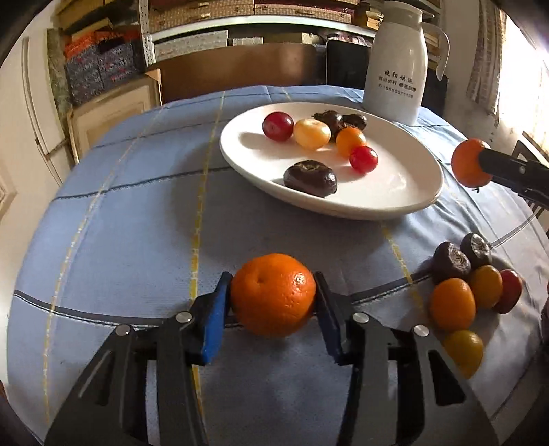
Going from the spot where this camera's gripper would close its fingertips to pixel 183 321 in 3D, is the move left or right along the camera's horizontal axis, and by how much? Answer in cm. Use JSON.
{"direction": "left", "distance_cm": 3.5}

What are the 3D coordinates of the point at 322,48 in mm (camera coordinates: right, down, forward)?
(276, -961, 813)

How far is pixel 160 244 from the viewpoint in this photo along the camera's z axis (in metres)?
0.159

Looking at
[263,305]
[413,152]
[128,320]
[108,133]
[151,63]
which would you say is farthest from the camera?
[151,63]

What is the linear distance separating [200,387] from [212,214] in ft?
0.451

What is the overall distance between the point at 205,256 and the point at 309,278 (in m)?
0.086

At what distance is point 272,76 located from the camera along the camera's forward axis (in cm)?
90.8

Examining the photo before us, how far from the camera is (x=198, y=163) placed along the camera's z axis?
9.37 inches

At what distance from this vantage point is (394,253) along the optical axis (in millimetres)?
150

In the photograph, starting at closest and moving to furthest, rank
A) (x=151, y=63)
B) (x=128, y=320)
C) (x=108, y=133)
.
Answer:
(x=128, y=320) → (x=108, y=133) → (x=151, y=63)

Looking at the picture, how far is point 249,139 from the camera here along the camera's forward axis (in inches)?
9.63

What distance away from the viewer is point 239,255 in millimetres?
153

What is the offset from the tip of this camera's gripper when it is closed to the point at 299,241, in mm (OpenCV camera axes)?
(22, -23, 30)

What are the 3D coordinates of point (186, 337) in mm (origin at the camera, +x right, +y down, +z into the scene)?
(-33, 42, 68)

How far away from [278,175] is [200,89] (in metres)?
1.010

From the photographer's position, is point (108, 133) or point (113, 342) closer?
point (113, 342)

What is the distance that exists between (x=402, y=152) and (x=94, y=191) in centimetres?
42.6

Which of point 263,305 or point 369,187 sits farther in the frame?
point 369,187

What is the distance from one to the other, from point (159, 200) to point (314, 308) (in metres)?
0.181

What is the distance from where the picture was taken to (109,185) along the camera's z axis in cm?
21.8

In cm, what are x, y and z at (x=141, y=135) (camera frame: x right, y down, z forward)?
(-24.8, -17.3, 32.1)

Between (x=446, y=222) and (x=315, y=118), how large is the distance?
204 millimetres

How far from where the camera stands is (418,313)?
0.377ft

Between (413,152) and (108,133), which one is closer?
(413,152)

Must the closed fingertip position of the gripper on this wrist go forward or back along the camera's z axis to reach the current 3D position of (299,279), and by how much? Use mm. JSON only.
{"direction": "back", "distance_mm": 32}

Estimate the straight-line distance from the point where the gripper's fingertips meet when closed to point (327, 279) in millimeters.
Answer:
39

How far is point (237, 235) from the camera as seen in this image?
16.5 cm
